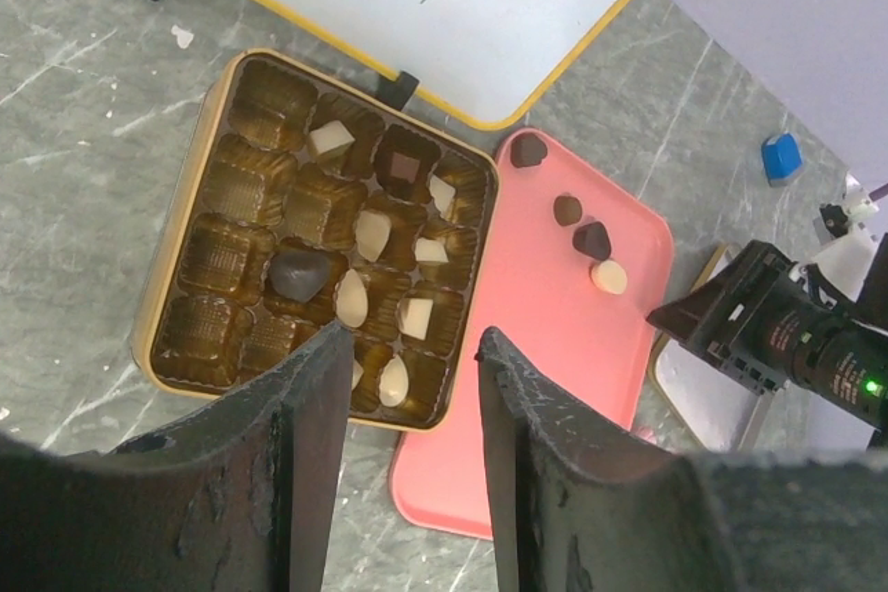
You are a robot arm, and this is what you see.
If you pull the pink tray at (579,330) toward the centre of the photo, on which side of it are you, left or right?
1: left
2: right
1: left
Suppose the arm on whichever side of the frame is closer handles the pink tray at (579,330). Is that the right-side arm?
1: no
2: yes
2: yes
